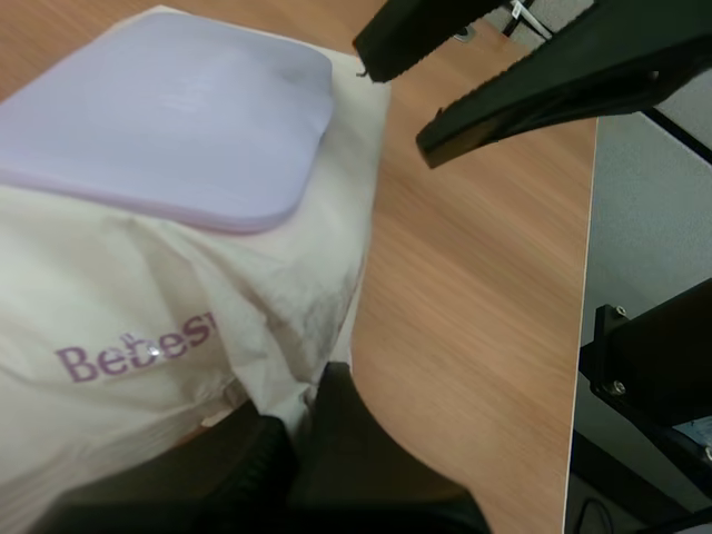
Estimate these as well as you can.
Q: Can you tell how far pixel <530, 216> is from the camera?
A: 0.340 meters
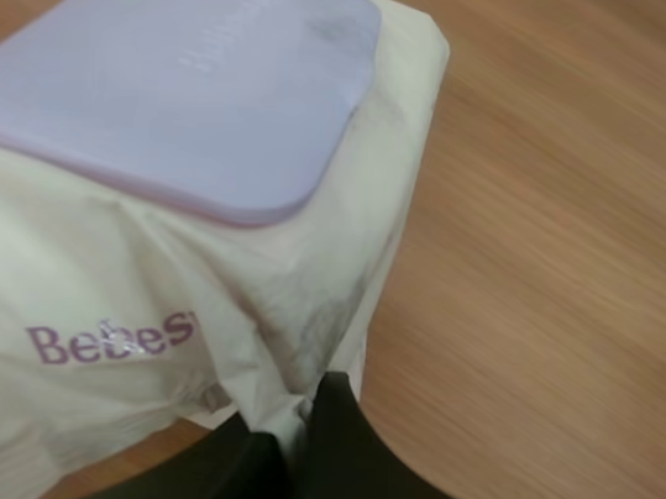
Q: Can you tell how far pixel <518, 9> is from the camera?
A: 0.359 meters
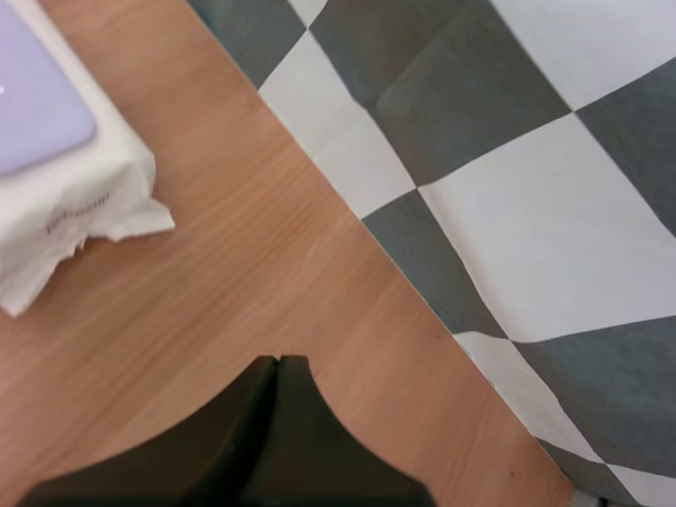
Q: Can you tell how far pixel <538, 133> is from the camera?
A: 0.252 meters
